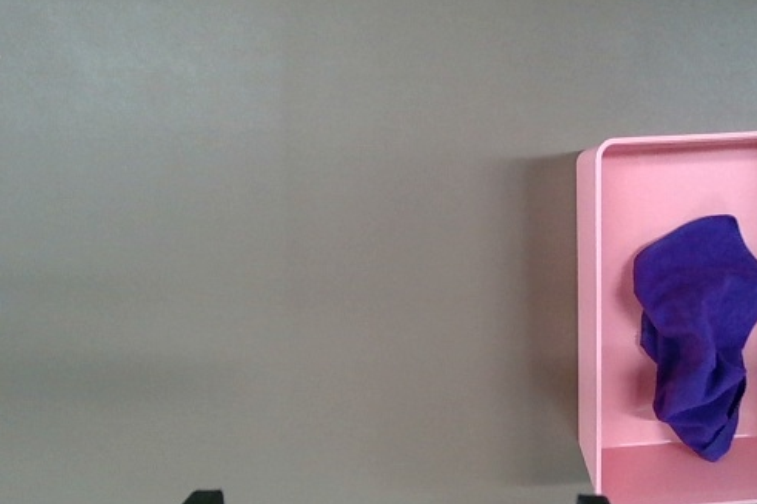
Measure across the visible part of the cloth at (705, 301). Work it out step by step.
Actual span ≈ 23.1 cm
Endpoints: (695, 219), (724, 454)
Span in pixels = √((724 - 695)² + (454 - 219)²) = 237 px
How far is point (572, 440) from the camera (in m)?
0.608
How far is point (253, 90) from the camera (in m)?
0.522
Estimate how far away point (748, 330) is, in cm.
56.9
